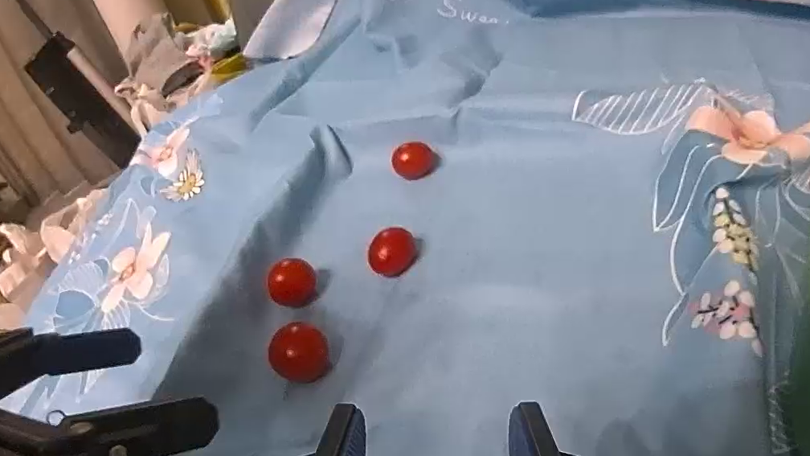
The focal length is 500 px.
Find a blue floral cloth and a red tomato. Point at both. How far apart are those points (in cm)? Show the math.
Blue floral cloth: at (642, 141), depth ≈ 29.1 cm
Red tomato: at (298, 348), depth ≈ 23.7 cm
Gap in the image plane ≈ 23.5 cm
Depth gap = 29.1 − 23.7 = 5.4 cm
Distance = √(gap in the image plane² + depth gap²) = √(23.5² + 5.4²) = 24.1 cm
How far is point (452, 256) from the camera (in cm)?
28.3
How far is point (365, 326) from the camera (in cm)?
26.5
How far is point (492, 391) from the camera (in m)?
0.22
